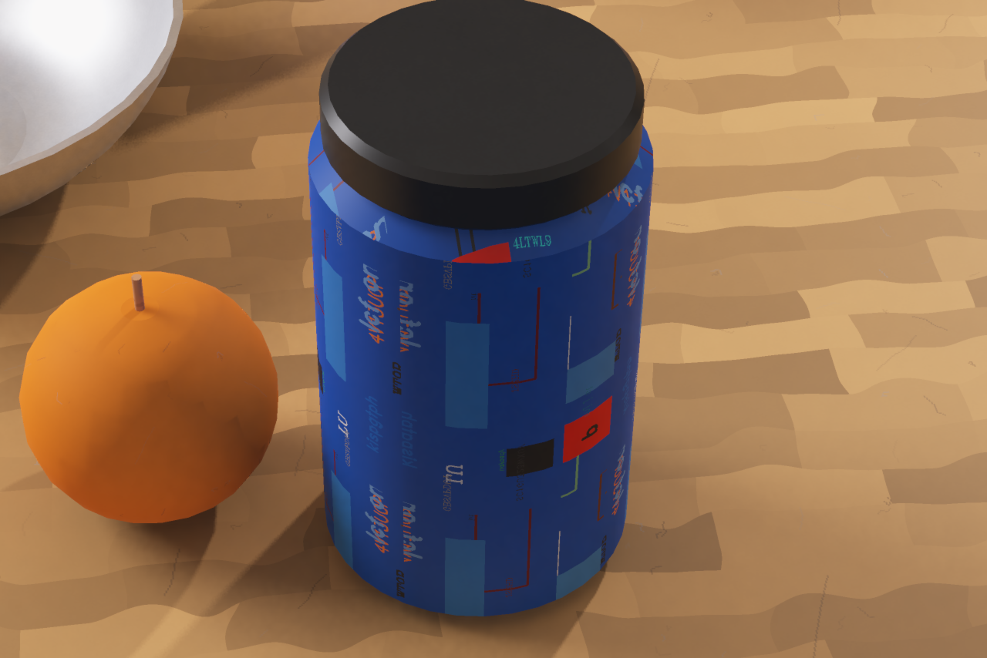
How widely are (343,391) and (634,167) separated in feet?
0.29

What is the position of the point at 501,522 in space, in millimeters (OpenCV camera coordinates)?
(2, 46, 540)

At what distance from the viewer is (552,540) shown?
55.0 cm

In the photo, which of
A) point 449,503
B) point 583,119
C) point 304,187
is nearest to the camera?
point 583,119

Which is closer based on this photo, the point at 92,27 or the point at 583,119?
the point at 583,119

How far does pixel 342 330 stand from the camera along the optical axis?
0.52m

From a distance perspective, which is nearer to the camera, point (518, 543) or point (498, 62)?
point (498, 62)

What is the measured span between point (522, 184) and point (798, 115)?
0.903ft

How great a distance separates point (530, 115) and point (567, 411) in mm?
73

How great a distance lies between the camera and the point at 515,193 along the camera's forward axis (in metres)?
0.48

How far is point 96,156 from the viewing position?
0.66 m

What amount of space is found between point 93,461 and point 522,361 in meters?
0.12

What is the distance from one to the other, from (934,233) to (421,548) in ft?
0.73

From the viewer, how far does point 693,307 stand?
0.66 meters

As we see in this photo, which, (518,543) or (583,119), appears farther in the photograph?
(518,543)

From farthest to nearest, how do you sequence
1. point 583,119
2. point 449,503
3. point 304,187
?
point 304,187 → point 449,503 → point 583,119

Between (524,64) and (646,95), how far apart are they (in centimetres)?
23.7

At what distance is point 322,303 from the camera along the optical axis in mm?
525

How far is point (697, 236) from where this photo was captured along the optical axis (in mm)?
685

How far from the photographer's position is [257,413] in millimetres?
569

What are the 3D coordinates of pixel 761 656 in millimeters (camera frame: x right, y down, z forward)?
(67, 82, 561)

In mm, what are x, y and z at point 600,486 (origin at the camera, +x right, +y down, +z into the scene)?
(26, 39, 551)

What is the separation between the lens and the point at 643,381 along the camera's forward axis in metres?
0.64
